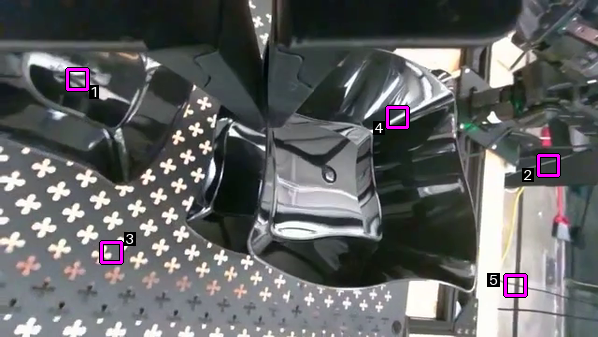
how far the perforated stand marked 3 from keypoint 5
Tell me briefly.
Roughly 3076 millimeters.
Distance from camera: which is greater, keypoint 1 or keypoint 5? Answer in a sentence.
The farther one is keypoint 5.
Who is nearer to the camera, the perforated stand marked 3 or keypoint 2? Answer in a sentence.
The perforated stand marked 3 is nearer.
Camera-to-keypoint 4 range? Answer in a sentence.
The depth is 147 millimeters.
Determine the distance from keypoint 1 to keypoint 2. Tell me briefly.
Estimated: 954 millimeters.
